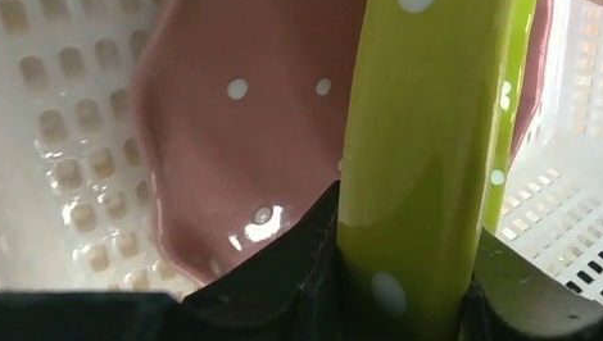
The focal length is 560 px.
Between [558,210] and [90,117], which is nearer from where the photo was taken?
[90,117]

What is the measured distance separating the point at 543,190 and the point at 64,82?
0.867 feet

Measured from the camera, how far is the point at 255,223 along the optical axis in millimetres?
216

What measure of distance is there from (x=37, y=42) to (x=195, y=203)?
0.224 ft

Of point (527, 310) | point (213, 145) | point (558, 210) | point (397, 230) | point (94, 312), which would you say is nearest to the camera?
point (94, 312)

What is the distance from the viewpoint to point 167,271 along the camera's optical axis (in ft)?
0.732

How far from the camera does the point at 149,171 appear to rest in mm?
185

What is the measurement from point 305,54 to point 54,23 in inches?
3.07

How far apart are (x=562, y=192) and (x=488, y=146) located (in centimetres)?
27.3

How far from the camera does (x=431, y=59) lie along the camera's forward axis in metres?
0.079

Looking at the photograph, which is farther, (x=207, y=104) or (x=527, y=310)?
(x=207, y=104)

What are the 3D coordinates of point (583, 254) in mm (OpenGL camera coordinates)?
(152, -46, -284)

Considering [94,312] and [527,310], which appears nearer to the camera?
[94,312]

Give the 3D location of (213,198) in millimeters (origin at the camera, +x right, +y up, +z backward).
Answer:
(-29, -9, -201)

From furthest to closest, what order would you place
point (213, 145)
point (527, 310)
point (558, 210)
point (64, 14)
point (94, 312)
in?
point (558, 210)
point (213, 145)
point (64, 14)
point (527, 310)
point (94, 312)

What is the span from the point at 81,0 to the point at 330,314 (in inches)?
4.85

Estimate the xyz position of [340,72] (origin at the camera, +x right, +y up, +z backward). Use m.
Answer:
(0.015, 0.037, -0.210)

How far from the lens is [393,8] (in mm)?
81

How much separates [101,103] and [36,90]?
18 mm

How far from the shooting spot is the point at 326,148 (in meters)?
0.221

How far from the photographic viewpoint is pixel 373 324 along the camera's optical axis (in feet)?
0.314

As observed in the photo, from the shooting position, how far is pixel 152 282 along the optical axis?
22.1 centimetres

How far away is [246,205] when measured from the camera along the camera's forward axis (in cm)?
21.1
